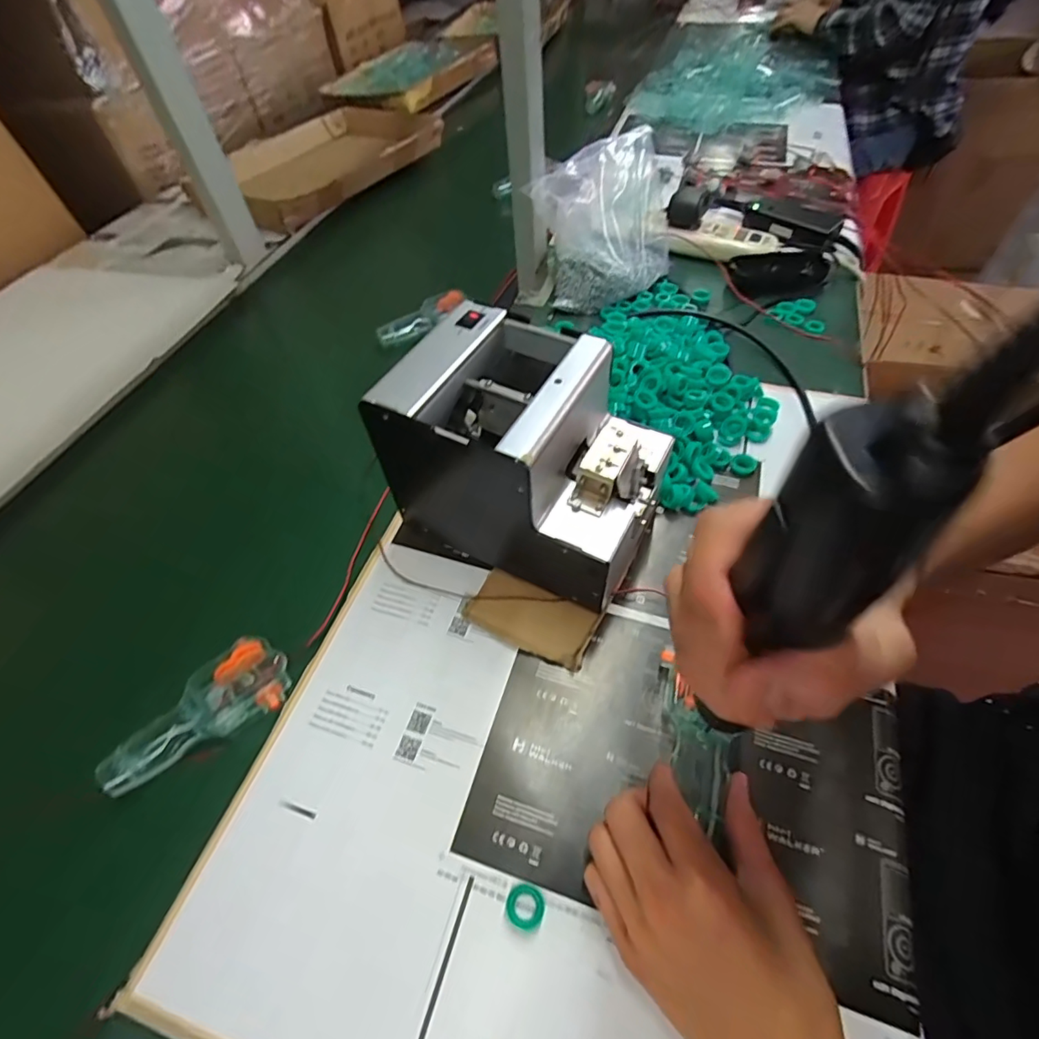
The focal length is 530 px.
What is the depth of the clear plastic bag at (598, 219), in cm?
62.4
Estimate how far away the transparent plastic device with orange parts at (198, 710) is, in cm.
37.4
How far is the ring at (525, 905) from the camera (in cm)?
29.7
